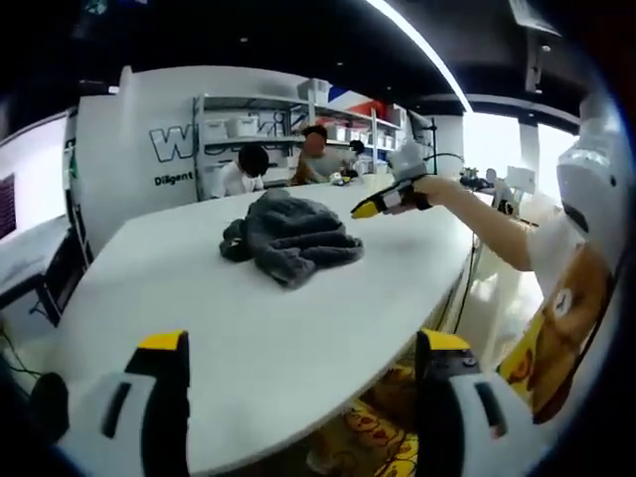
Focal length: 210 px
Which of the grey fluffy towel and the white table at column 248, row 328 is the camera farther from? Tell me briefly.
The grey fluffy towel, I'd say.

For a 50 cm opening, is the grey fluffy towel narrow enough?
Yes

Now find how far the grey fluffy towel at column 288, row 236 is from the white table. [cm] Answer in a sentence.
I'd say 19.2 cm.

